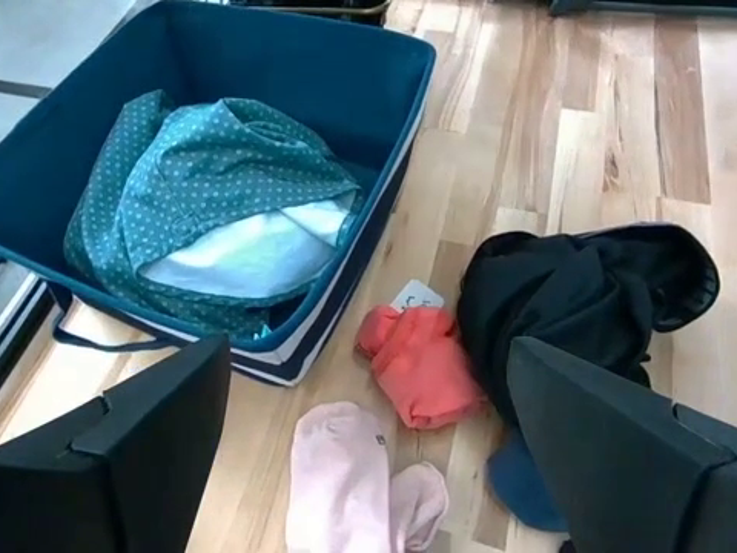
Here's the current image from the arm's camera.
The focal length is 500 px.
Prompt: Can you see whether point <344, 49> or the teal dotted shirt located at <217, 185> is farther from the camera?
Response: point <344, 49>

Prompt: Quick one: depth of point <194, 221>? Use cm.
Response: 36.1 cm

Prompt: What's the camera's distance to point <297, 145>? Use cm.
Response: 38.1 cm

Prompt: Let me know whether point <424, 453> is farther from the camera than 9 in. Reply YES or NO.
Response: YES

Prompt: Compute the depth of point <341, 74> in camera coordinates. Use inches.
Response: 17.7 in

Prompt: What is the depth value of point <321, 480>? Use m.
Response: 0.333 m

